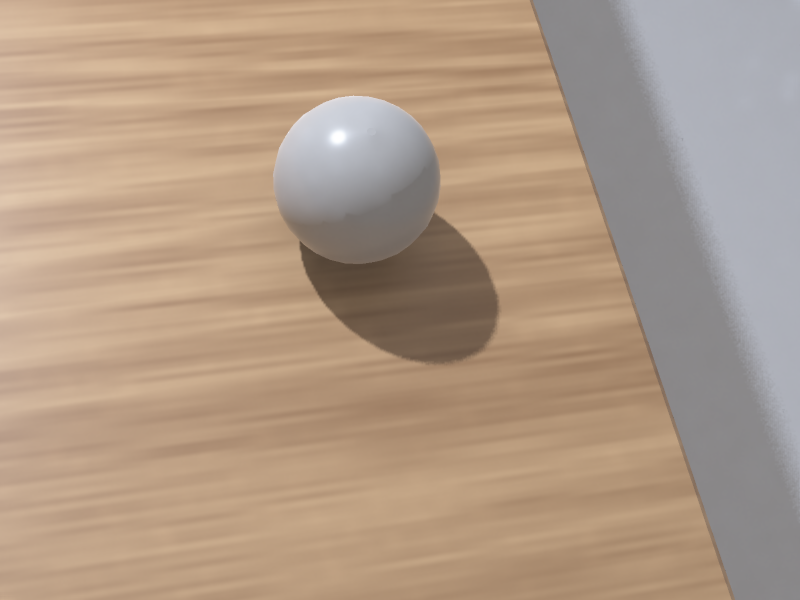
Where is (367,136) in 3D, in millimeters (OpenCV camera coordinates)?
(-8, -40, 379)

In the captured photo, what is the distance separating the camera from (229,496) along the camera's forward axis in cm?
37.3

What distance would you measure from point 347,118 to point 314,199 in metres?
0.022

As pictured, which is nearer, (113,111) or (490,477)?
(490,477)

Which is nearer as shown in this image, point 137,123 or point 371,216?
point 371,216

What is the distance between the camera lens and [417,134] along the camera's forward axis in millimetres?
388

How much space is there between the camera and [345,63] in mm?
444

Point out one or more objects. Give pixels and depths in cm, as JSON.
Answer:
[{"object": "ball", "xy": [357, 179], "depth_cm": 37.7}]

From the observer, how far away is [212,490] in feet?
1.223

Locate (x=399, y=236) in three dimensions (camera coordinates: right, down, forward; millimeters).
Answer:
(0, -16, 388)

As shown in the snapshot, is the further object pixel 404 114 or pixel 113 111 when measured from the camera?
pixel 113 111

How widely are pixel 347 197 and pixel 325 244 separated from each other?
0.052 ft

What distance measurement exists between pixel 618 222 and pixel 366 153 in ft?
2.931

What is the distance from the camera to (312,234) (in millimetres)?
387

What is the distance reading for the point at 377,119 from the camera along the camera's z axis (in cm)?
38.3

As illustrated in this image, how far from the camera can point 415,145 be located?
1.263ft

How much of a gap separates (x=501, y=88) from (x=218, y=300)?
11.0 cm

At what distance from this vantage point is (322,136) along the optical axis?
1.250 ft
